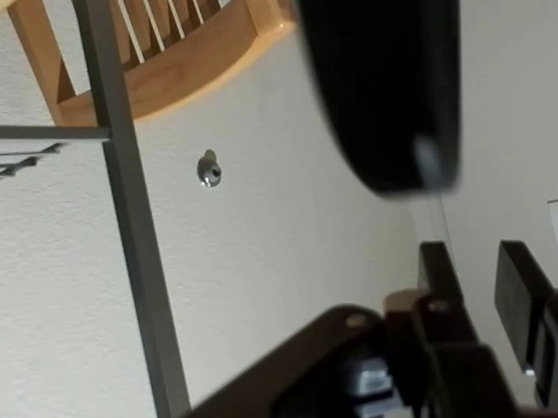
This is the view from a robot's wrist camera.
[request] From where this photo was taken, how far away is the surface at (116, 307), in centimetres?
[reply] It's 115.3 centimetres away.
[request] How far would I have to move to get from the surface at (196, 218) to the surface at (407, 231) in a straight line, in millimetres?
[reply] Roughly 1059 millimetres.
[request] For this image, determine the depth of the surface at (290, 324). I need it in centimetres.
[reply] Estimated at 159.1 centimetres.
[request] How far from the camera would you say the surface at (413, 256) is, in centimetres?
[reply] About 219.1 centimetres from the camera.
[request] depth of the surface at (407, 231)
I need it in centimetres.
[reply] Looks like 218.5 centimetres.
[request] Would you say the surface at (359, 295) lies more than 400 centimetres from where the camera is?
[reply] No.
